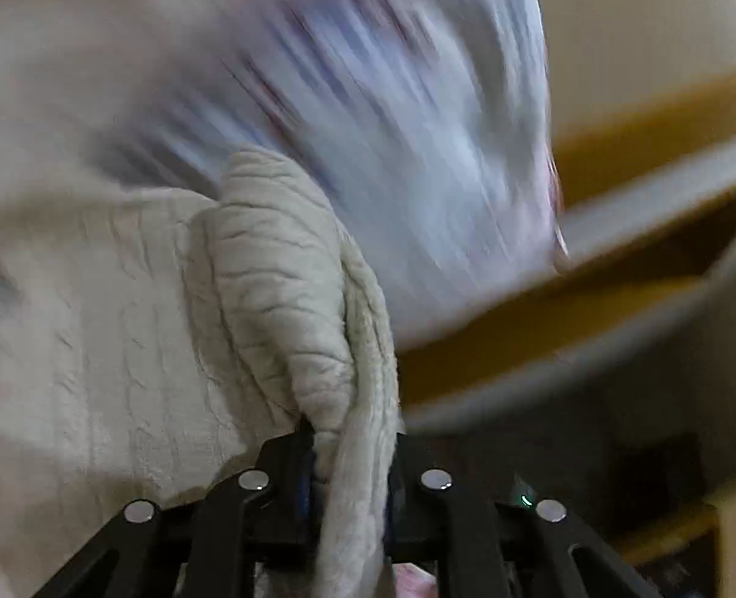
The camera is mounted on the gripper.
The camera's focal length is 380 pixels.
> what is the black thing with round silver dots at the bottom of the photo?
a robot gripper
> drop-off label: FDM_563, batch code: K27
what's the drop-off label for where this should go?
the drop-off label is FDM_563.
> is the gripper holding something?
yes, it's pinching a piece of fabric.
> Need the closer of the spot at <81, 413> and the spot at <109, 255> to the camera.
the spot at <81, 413>
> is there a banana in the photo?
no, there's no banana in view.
